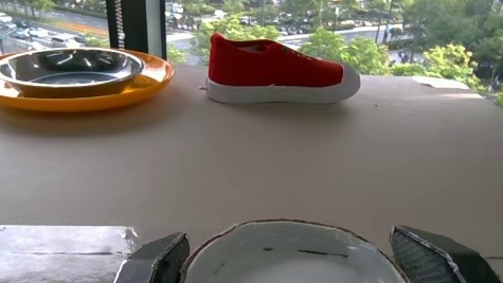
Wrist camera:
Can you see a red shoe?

Yep

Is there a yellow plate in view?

Yep

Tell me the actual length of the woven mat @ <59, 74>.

No woven mat in view

